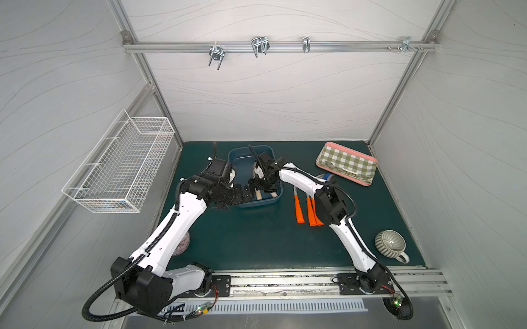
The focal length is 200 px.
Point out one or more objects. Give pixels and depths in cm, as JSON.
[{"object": "grey ribbed mug", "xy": [391, 243], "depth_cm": 84.7}, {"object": "white vent strip", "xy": [216, 306], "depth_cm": 71.4}, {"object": "aluminium base rail", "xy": [257, 283], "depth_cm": 76.7}, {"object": "pink striped bowl", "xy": [184, 244], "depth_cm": 83.6}, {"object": "pink tray with checkered cloth", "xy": [355, 166], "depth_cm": 112.0}]
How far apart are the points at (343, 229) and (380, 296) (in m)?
0.338
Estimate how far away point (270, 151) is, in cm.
110.7
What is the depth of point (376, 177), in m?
1.064
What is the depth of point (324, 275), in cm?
78.6
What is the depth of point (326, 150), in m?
1.182
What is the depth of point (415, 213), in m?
0.920
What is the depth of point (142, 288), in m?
0.375
